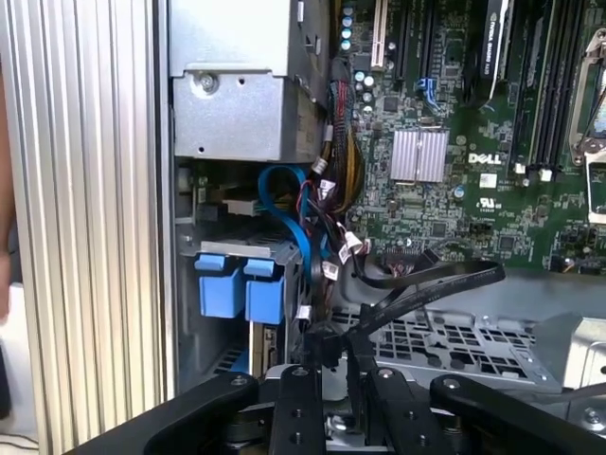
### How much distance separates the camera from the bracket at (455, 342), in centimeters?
31.6

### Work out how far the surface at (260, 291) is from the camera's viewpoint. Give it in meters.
0.225

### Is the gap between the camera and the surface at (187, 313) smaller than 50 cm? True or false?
true

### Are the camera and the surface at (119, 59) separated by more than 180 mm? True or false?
true

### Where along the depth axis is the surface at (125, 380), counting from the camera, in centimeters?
44.6

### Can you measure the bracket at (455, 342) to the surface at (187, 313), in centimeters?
22.1

